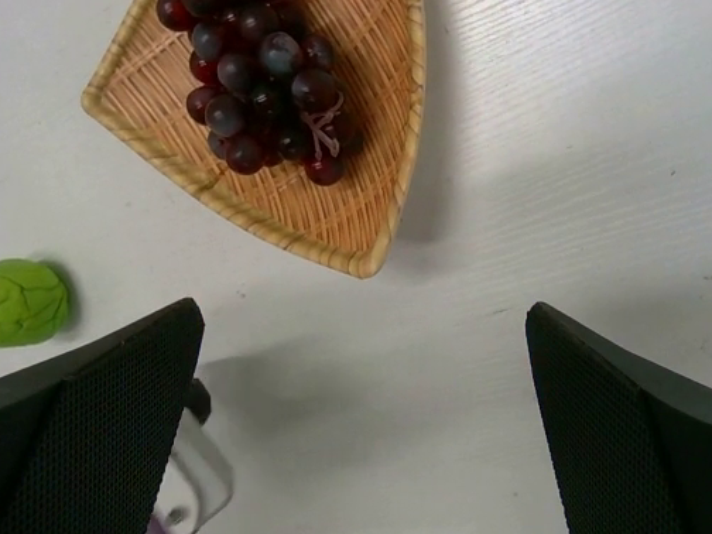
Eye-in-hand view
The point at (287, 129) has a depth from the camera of twenty-seven centimetres.
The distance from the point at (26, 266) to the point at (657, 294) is forty-three centimetres.
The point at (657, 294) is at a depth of twenty-eight centimetres.
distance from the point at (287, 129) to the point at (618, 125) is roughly sixteen centimetres
